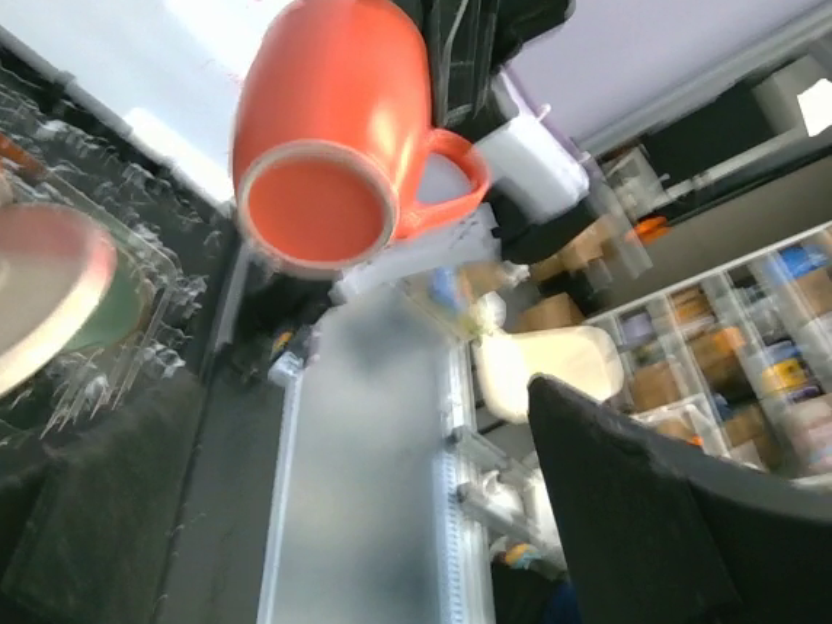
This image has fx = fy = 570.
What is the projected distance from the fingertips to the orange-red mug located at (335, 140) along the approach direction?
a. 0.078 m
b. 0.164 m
a
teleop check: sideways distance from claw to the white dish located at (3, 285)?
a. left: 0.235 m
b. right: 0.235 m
a
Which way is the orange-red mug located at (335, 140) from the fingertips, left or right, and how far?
Left: 0.010 m.
